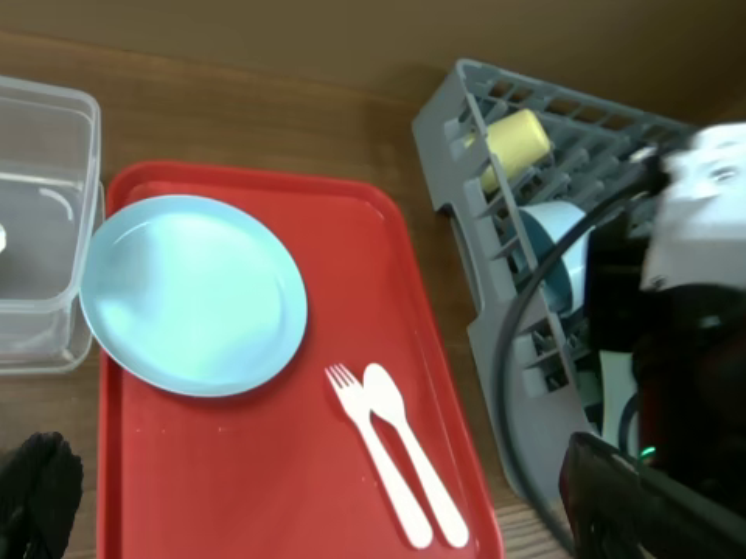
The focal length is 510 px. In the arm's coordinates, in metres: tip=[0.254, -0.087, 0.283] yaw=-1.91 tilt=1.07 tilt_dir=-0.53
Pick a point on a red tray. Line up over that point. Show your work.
Red tray: pixel (238, 479)
Going straight down, the gripper lands: below the picture
Offset right in the picture ≈ 0.042 m
Offset up in the picture ≈ 0.057 m
Picture right, in the arm's axes = (cos(yaw), sin(yaw)) = (cos(-1.91), sin(-1.91)) = (-0.333, -0.943)
Picture up, in the arm's axes = (-sin(yaw), cos(yaw)) = (0.943, -0.333)
Move = offset right * picture right + offset up * picture up = 0.042 * (-0.333, -0.943) + 0.057 * (0.943, -0.333) = (0.040, -0.059) m
Goal = tip + move = (0.254, -0.087) + (0.040, -0.059) = (0.294, -0.146) m
Length of the move = sqrt(0.040^2 + (-0.059)^2) = 0.071 m
Lined up before moving (within 0.02 m)? 0.071 >= 0.02, so no
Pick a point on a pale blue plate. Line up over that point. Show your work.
Pale blue plate: pixel (193, 292)
Going straight down, the gripper lands: below the picture
Offset right in the picture ≈ -0.013 m
Offset up in the picture ≈ 0.204 m
Picture right, in the arm's axes = (cos(yaw), sin(yaw)) = (cos(-1.91), sin(-1.91)) = (-0.333, -0.943)
Picture up, in the arm's axes = (-sin(yaw), cos(yaw)) = (0.943, -0.333)
Move = offset right * picture right + offset up * picture up = -0.013 * (-0.333, -0.943) + 0.204 * (0.943, -0.333) = (0.197, -0.056) m
Goal = tip + move = (0.254, -0.087) + (0.197, -0.056) = (0.451, -0.143) m
Length of the move = sqrt(0.197^2 + (-0.056)^2) = 0.205 m
Lined up before moving (within 0.02 m)? 0.205 >= 0.02, so no
